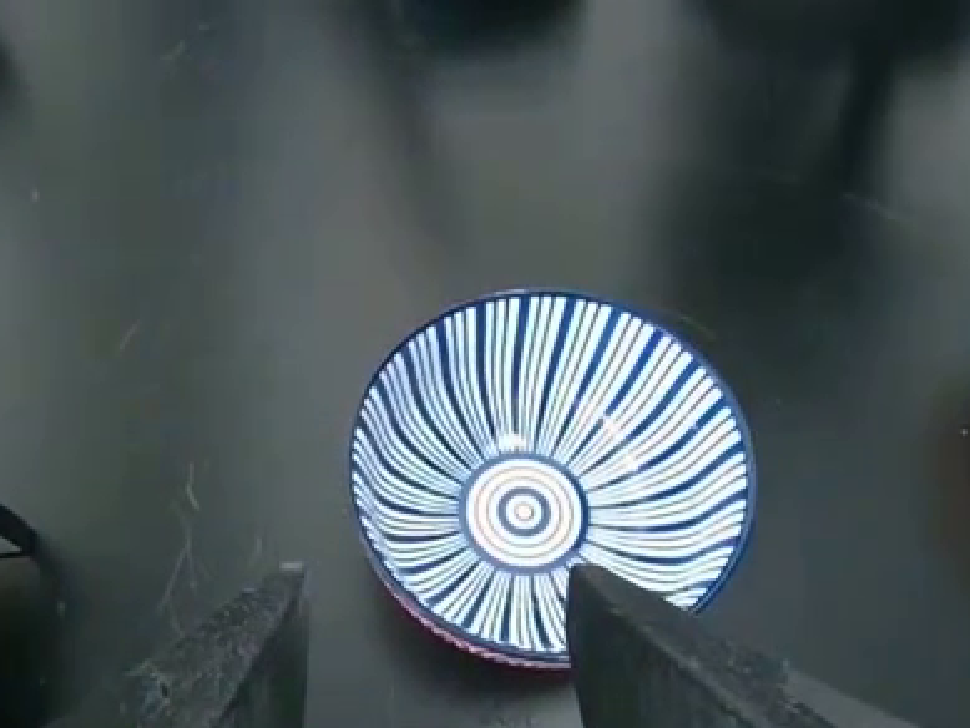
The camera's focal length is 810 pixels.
Along the tool's pointing axis, how far past the tip is the blue-grey radial bowl at pixel column 552, row 487? (Unit: centimeters) 16.8 centimetres
Left of the end effector or right of it, where's the blue-grey radial bowl at pixel column 552, row 487? Right
